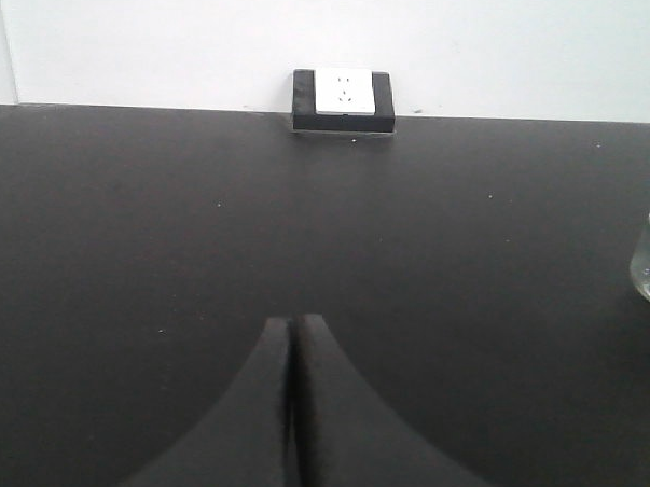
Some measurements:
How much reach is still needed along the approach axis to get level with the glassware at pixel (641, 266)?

Close to 285 mm.

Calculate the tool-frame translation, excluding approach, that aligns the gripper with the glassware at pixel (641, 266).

It's 291 mm to the right and 126 mm down.

